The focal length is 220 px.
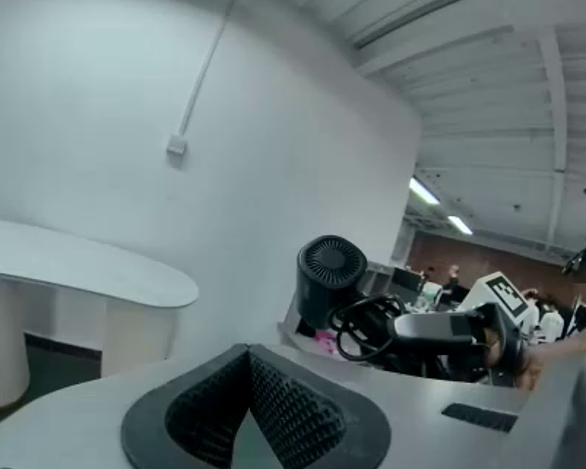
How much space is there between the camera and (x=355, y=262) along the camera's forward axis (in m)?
0.24

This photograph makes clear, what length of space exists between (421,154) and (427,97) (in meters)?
1.15

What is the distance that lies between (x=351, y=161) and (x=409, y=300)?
2930 millimetres

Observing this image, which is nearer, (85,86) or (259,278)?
(85,86)

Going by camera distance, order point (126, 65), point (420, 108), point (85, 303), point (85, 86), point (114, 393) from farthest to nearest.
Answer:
1. point (420, 108)
2. point (85, 303)
3. point (126, 65)
4. point (85, 86)
5. point (114, 393)

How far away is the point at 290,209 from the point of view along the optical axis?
1.39 m

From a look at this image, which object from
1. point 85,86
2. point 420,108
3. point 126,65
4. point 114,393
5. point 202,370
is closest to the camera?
point 114,393

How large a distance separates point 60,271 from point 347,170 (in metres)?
1.69

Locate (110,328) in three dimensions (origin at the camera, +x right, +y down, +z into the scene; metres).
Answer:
(-0.689, 0.374, 0.625)

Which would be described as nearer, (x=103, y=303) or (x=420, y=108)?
(x=103, y=303)

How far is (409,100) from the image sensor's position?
6.114ft

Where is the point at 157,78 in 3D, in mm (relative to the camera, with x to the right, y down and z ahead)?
(-639, -809, 834)

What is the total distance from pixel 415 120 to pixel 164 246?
2395 millimetres

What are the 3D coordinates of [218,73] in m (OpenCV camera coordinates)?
(-0.360, -0.879, 0.991)

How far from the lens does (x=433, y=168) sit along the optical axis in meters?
3.03

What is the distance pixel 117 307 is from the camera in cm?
61.1

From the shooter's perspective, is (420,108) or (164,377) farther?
(420,108)

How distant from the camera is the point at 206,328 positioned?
1242 mm

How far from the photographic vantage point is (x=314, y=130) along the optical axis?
4.507ft

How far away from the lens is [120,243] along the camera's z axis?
89.4 centimetres

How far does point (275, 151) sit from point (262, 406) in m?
1.30

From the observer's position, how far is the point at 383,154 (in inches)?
69.36

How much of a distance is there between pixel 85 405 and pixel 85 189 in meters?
1.20
